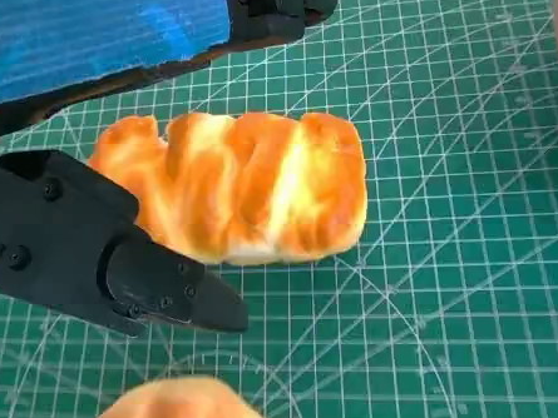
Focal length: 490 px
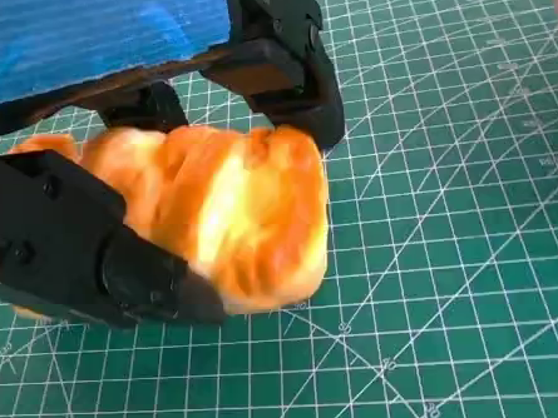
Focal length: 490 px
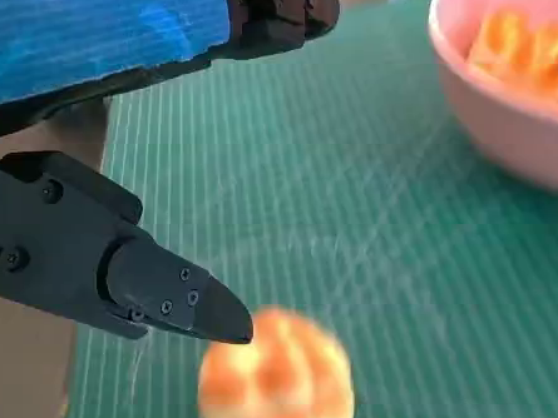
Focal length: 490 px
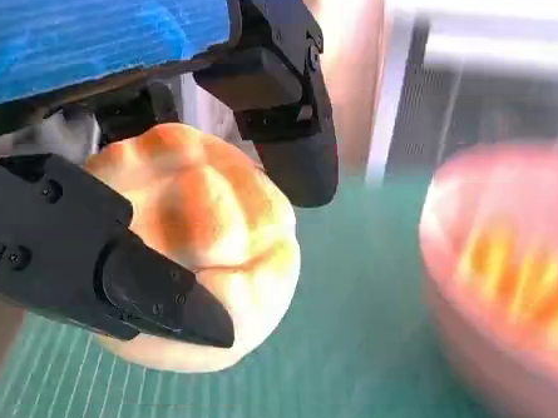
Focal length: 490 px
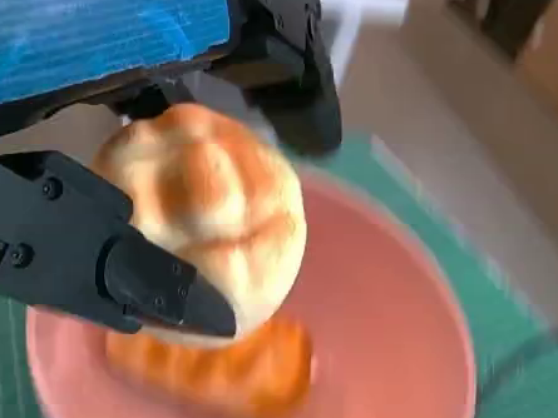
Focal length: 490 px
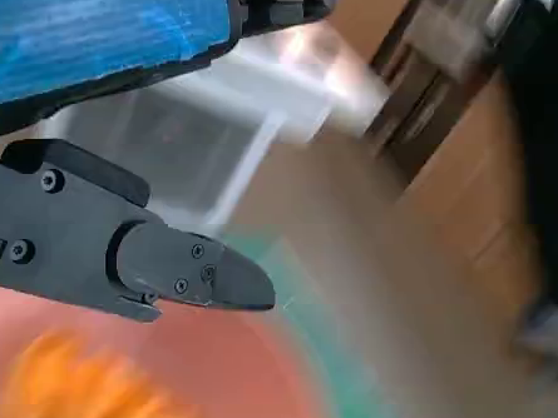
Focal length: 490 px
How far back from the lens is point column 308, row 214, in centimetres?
The camera is 247.1cm from point column 308, row 214.
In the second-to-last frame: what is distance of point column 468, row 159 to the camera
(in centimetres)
About 202.6cm.
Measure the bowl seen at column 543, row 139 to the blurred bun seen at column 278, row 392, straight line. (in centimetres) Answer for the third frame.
About 17.2cm apart.
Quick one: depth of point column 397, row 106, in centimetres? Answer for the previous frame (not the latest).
Maybe 220.1cm.
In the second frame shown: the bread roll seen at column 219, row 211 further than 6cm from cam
yes
